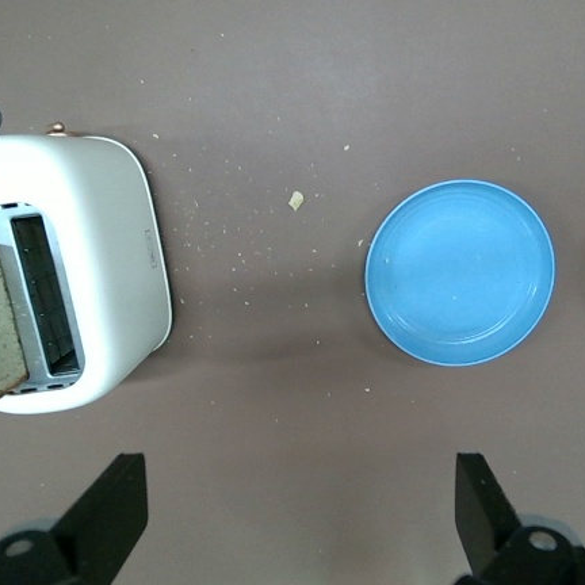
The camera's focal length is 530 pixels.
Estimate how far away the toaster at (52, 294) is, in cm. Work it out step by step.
True size ≈ 21.4 cm
Endpoints: (18, 136), (76, 406)
Size in the image = √((76 - 18)² + (406 - 136)²) = 276 px
Distance from the camera = focal length × true size / size in the image = 530 × 21.4 / 276 = 41.1 cm
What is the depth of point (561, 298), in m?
0.58
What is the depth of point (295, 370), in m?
0.59
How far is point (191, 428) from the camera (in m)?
0.60
